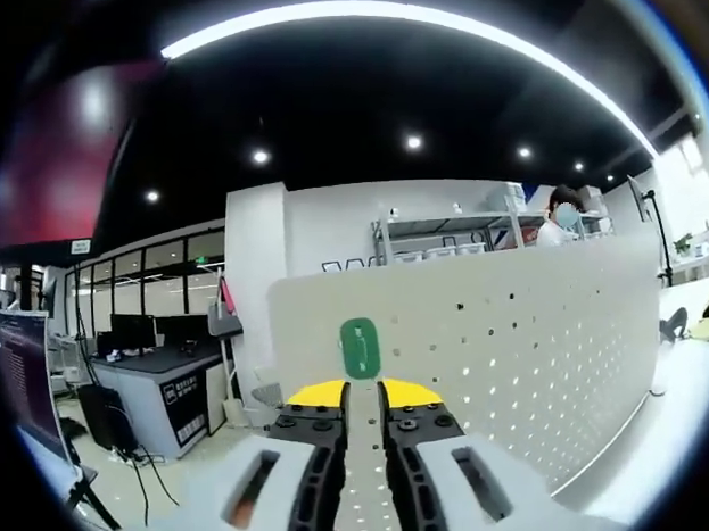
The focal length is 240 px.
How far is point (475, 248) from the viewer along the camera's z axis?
6.945ft

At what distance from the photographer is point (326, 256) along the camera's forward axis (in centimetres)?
266.1

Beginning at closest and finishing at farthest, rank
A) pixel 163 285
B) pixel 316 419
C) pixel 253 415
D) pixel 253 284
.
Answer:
pixel 316 419, pixel 253 415, pixel 253 284, pixel 163 285

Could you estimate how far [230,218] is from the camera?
95.71 inches

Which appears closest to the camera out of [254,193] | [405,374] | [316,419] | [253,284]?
[316,419]

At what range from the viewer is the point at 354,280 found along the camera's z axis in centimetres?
16.8

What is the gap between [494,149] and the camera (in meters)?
2.678

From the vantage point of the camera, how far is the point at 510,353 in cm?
16.1

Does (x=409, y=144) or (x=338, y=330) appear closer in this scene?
(x=338, y=330)

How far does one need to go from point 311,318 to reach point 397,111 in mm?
2706

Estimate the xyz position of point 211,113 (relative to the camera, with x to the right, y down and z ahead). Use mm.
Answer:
(-1481, -1568, 1774)

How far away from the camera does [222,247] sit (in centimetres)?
307.6

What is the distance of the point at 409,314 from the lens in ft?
0.541

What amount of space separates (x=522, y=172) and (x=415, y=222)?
263.8cm

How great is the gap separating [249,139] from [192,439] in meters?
3.036

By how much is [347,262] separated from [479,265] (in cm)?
249.0

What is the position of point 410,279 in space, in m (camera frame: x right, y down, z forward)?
(0.040, 0.010, 0.169)

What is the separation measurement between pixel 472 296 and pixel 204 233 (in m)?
3.811

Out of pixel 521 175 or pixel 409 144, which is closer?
pixel 409 144

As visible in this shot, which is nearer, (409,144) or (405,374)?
(405,374)

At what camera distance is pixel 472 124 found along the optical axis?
7.559 feet

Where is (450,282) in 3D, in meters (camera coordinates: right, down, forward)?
(0.071, 0.013, 0.169)

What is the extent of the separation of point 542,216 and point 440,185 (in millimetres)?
1455
